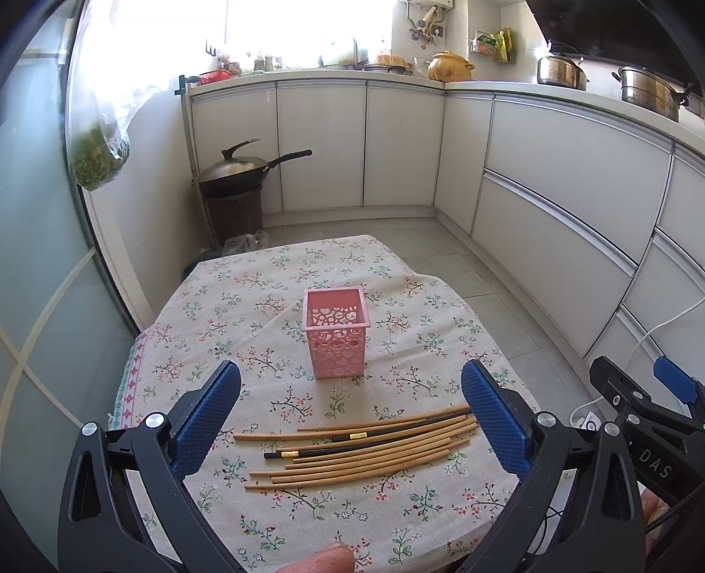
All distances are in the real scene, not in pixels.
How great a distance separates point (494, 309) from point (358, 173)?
2.856 ft

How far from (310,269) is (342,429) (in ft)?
1.121

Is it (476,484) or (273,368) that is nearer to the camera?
(476,484)

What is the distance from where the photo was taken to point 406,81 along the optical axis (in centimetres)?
97.8

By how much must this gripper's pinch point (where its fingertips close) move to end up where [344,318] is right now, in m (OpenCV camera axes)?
(-0.010, 0.006, 0.236)

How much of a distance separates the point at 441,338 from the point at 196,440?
1.318ft

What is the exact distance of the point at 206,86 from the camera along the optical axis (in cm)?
81.0

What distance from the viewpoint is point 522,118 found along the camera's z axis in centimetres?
64.3

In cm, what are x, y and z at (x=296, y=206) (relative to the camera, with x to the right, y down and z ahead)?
(-27.8, -40.7, 128.2)

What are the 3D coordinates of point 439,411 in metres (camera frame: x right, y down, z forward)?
(0.111, 0.158, 0.310)

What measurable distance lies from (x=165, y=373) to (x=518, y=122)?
1155 mm

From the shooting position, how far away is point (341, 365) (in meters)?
0.344

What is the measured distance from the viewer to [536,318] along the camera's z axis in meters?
0.800

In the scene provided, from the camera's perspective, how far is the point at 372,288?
50.9cm

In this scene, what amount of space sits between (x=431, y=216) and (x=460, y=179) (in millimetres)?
360

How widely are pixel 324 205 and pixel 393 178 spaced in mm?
372

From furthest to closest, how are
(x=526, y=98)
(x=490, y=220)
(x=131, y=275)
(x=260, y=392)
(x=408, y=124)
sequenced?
(x=408, y=124) > (x=490, y=220) > (x=526, y=98) > (x=131, y=275) > (x=260, y=392)

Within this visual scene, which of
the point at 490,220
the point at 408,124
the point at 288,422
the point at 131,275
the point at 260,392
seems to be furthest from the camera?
the point at 408,124

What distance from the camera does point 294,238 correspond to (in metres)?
1.250

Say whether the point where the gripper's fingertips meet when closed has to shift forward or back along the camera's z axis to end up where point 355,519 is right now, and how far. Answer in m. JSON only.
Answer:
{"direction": "forward", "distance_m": 0.076}

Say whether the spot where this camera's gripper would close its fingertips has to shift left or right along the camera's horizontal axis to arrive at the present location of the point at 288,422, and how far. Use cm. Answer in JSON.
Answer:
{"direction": "left", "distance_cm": 7.9}

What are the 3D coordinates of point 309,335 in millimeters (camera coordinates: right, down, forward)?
(-50, 53, 305)

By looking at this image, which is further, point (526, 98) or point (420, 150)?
point (420, 150)

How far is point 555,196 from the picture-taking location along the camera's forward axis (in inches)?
24.12

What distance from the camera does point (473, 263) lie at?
1.102 metres

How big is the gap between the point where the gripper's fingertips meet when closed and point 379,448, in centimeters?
21.1

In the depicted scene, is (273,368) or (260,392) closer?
(260,392)
